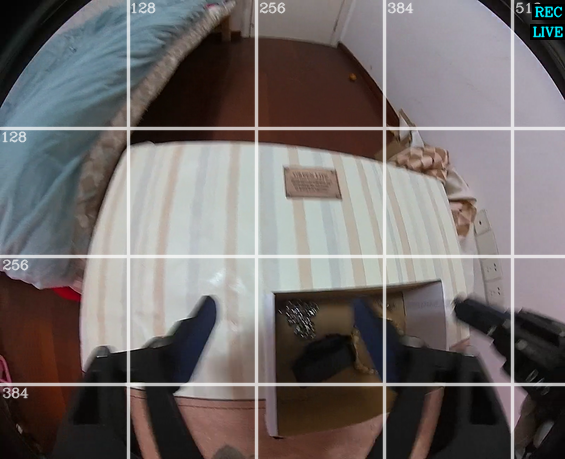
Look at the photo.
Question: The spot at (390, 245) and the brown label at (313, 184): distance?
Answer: Approximately 0.130 m

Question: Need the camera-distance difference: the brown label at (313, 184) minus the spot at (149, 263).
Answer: Approximately 0.064 m

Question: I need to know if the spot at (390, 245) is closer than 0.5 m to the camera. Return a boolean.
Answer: True

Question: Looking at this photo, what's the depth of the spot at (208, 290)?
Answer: Approximately 0.212 m

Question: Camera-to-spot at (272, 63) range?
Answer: Approximately 1.146 m

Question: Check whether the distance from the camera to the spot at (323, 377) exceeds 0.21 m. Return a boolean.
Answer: False

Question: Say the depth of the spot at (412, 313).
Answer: Approximately 0.215 m

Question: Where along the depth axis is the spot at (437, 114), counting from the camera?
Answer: Approximately 0.689 m

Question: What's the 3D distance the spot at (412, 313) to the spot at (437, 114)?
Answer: Approximately 0.994 m

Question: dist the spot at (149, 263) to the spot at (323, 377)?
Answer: Approximately 0.211 m

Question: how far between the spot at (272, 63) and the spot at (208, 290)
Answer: Approximately 1.587 m

